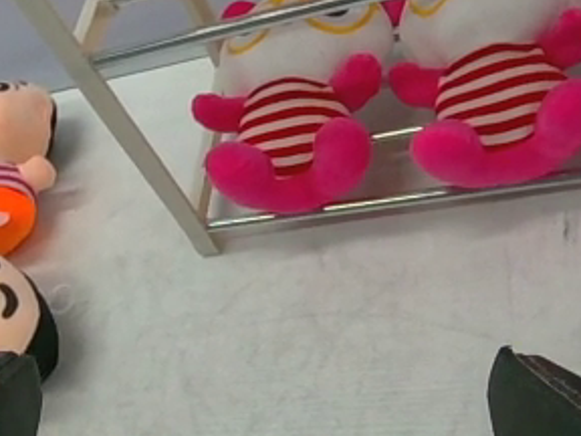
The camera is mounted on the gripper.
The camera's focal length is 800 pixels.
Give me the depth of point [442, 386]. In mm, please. approximately 471 mm
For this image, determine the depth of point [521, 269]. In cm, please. approximately 50.1 cm
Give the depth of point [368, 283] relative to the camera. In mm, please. approximately 534 mm
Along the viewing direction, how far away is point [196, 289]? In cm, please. approximately 58.1 cm
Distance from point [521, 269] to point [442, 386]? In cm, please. approximately 9.2 cm
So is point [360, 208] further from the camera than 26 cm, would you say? yes
